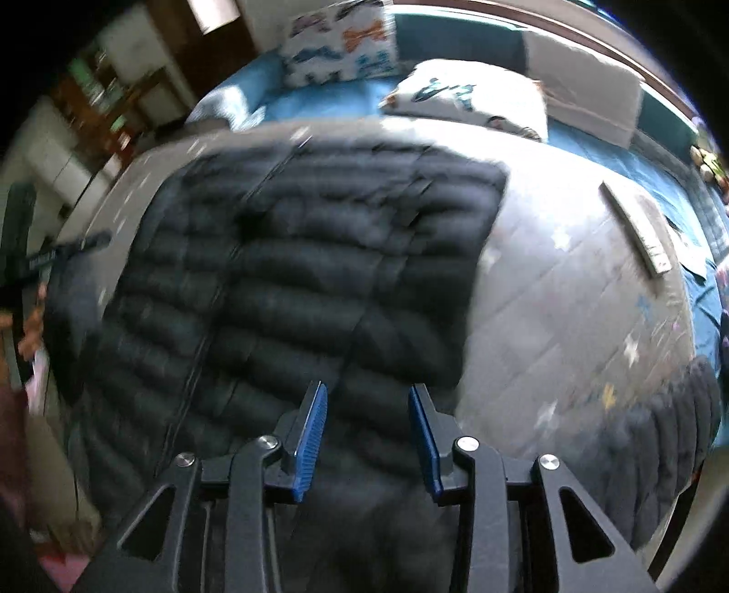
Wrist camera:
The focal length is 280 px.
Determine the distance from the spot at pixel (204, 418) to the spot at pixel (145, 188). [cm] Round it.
Going straight from the spot at pixel (204, 418) to the spot at pixel (145, 188) covers 49 centimeters.
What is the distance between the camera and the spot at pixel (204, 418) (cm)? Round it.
The spot at pixel (204, 418) sits 19 centimeters from the camera.
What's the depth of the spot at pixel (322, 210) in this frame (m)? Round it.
From where the picture was taken, the spot at pixel (322, 210) is about 0.23 meters away.
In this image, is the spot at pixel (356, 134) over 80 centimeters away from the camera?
No
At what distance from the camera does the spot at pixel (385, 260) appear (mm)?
The distance from the camera to the spot at pixel (385, 260) is 207 millimeters.
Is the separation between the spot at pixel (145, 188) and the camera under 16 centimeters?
No
